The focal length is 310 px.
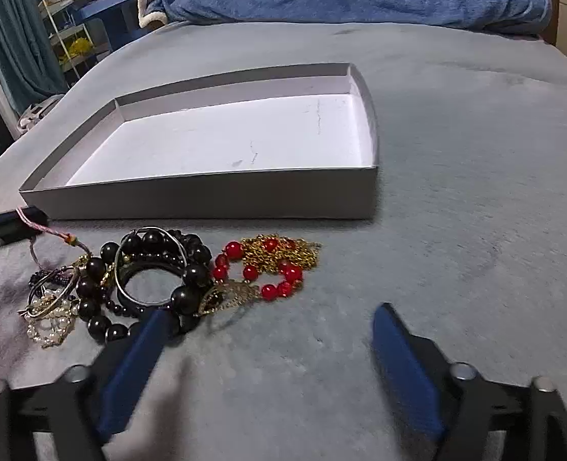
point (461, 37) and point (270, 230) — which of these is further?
point (461, 37)

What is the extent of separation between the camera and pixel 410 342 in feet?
0.285

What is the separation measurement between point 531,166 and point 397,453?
239 millimetres

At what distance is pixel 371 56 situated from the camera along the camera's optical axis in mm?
420

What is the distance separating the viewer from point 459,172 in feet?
0.663

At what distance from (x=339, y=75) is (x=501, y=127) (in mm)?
175

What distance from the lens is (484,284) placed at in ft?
0.454

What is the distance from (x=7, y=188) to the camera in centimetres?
30.0

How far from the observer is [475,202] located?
0.589 feet

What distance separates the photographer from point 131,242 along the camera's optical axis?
6.81 inches

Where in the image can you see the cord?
[51, 232]

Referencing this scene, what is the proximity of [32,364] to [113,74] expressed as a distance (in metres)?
0.675

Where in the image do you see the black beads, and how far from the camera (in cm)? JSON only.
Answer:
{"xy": [188, 298], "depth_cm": 14.1}

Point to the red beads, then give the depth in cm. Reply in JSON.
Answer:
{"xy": [249, 272], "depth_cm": 16.2}

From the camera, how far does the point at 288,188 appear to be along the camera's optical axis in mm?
169

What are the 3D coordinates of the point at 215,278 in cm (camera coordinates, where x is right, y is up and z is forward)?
(-3.6, -2.6, 16.4)

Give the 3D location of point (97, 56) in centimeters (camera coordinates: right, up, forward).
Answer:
(-128.2, 122.5, 165.0)

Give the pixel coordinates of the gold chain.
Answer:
(291,252)

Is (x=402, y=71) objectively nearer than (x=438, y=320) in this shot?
No

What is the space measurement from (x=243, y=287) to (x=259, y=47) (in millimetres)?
541
